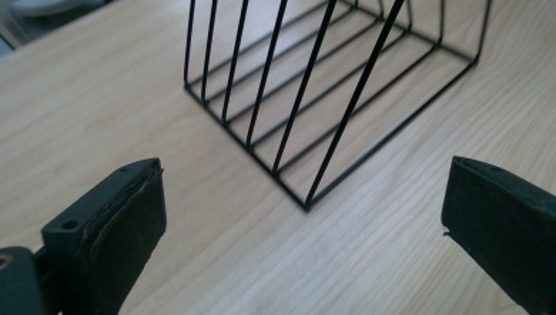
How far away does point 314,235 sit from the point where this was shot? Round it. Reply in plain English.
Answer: Looking through the camera, point 314,235 is about 19cm away.
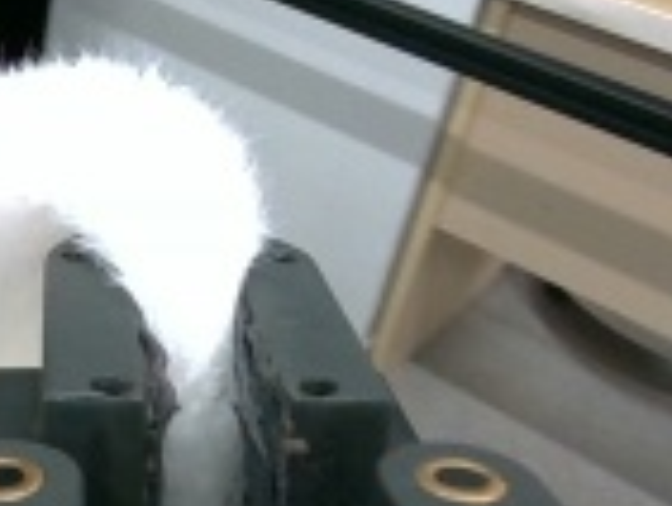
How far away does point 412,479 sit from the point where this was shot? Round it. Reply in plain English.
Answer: Looking through the camera, point 412,479 is about 7cm away.
